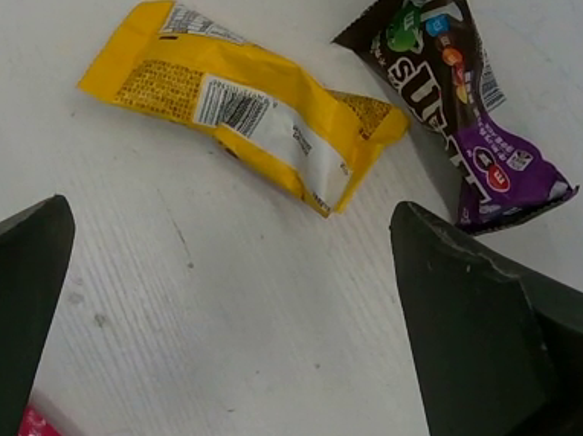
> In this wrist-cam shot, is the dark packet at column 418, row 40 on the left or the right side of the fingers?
right
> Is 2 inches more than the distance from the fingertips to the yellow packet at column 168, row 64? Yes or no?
no
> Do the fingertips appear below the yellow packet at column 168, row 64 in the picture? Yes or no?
yes
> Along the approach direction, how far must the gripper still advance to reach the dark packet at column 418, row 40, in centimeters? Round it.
11
